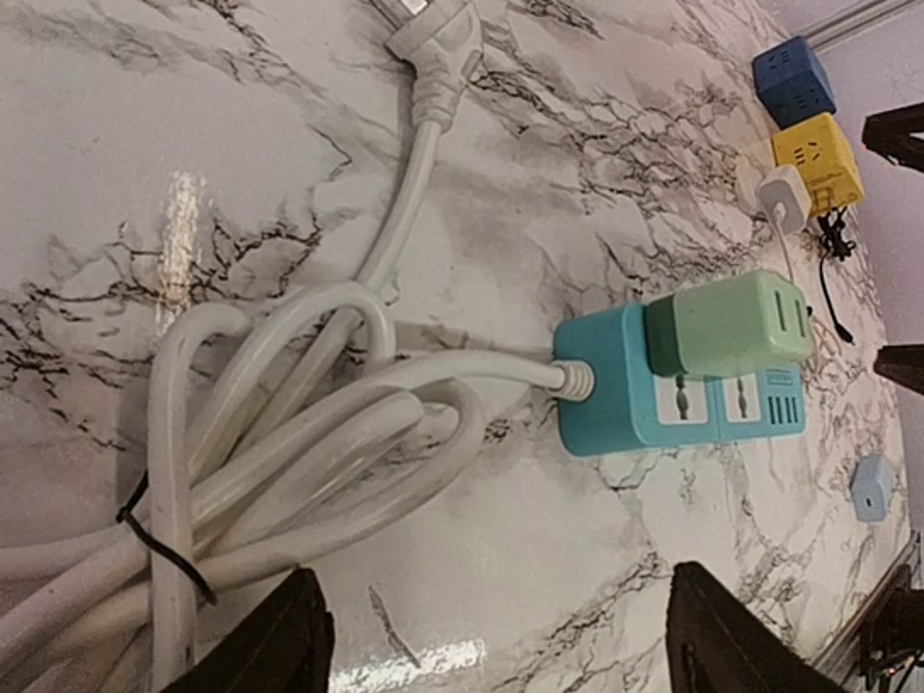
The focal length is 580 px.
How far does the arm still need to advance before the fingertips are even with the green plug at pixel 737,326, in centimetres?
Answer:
7.9 centimetres forward.
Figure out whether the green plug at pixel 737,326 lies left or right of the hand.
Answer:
Going by the photo, right.
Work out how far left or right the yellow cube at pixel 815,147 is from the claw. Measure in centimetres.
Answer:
26.2 centimetres to the right or so.
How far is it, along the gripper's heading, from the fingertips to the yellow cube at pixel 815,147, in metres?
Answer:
I'd say 0.362 metres.
